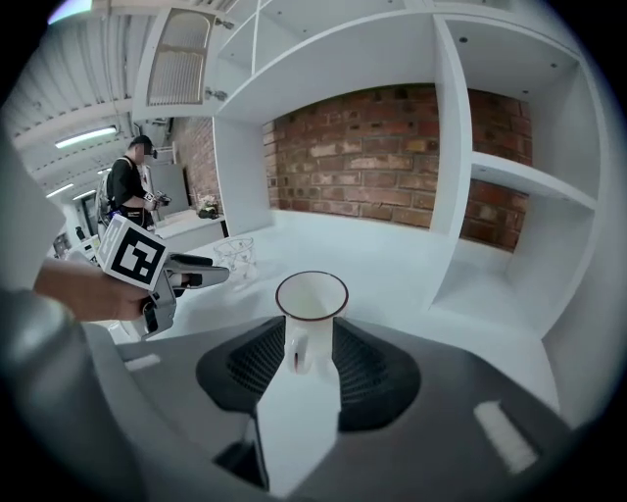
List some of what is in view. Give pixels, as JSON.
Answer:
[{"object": "mug", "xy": [312, 299]}]

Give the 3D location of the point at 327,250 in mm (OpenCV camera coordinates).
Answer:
(55, 20, 480)

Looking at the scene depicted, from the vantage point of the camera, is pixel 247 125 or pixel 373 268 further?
pixel 247 125

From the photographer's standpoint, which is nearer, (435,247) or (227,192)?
(435,247)

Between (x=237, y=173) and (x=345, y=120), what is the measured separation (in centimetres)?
48.3

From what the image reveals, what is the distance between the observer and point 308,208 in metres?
0.70

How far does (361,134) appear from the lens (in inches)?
17.33

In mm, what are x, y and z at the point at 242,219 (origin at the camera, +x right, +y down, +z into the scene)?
(-315, -116, 649)

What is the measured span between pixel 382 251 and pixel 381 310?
250 millimetres

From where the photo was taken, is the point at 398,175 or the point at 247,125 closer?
the point at 398,175

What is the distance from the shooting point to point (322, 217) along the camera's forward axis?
56.3 centimetres

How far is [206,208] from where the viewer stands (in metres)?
1.31

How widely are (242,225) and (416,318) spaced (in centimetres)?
70.3

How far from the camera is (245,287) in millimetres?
312

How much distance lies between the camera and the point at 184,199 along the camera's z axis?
187.6 centimetres

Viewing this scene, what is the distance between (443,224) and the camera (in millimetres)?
241

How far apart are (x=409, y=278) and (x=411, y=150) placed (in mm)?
390

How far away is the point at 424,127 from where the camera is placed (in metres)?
0.32
